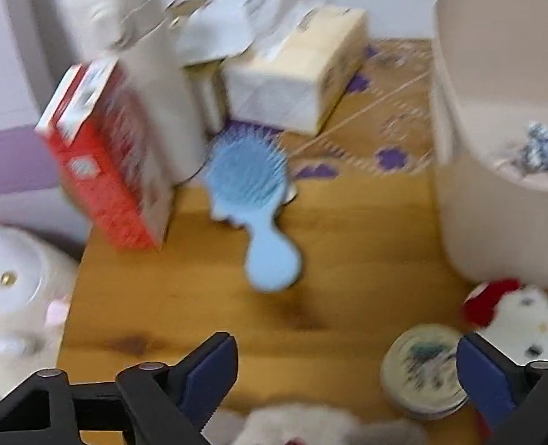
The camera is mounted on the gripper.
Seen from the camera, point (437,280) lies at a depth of 311 millimeters.
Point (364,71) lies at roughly 455 millimeters from the camera.
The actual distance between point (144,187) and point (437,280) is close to 216 millimeters.
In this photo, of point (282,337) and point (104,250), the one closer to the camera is point (282,337).
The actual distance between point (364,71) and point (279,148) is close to 133 millimeters.
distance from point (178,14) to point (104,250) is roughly 242 millimeters
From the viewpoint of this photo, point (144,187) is 327 millimeters away.
